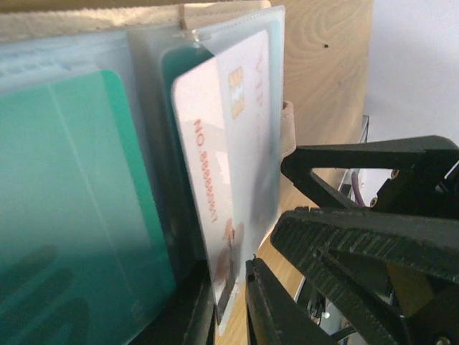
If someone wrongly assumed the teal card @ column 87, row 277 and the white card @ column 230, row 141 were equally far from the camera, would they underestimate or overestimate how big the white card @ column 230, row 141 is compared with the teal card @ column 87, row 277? underestimate
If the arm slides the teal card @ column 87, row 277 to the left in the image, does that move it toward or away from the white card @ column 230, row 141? away from
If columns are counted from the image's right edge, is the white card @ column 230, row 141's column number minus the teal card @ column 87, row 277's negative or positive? negative
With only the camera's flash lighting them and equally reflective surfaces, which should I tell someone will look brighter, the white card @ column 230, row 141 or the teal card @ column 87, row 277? the teal card
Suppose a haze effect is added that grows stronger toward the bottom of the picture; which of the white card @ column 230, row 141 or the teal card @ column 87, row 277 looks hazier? the teal card
